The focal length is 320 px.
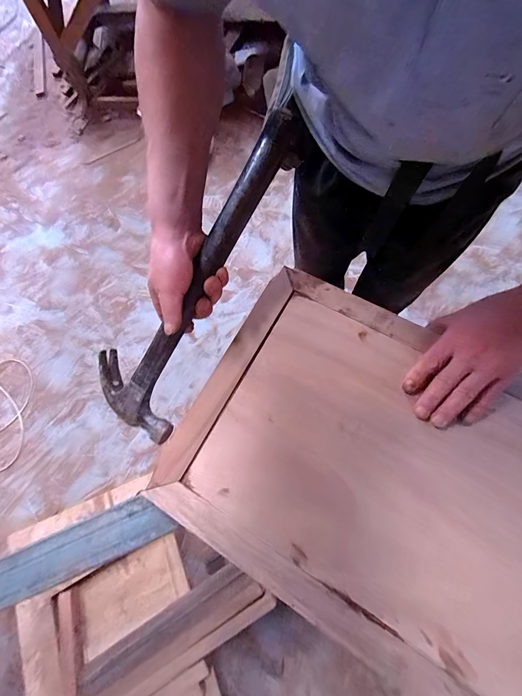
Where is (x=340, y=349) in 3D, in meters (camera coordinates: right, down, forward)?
(0.102, 0.000, 0.412)

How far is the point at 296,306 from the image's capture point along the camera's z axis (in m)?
0.429

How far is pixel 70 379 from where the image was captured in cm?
117.1

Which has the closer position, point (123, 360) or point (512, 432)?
point (512, 432)

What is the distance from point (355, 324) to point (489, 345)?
14.0 centimetres

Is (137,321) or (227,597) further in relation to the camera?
(137,321)

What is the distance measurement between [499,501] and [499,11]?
41.7 cm

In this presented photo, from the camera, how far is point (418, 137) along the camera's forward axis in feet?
0.932

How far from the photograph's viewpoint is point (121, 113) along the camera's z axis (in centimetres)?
144.9

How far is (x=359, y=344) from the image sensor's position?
1.342 ft

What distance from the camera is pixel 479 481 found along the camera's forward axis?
0.367 metres

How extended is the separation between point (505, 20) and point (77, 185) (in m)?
1.665

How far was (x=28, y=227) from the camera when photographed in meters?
1.329

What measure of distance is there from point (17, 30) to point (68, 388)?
80.58 inches

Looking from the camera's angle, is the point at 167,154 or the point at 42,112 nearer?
the point at 167,154

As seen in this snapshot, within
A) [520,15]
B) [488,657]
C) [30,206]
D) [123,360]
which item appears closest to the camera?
[520,15]

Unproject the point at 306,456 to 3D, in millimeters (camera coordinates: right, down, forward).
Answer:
(54, 126, 385)

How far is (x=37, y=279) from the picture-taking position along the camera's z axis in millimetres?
1270

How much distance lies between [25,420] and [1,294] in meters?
0.543

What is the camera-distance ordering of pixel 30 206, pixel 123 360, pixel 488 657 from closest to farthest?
pixel 488 657, pixel 123 360, pixel 30 206

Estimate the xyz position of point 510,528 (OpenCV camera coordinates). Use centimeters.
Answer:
(26.1, 18.8, 35.4)

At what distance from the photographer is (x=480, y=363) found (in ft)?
1.138

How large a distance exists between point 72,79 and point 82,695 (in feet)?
7.394
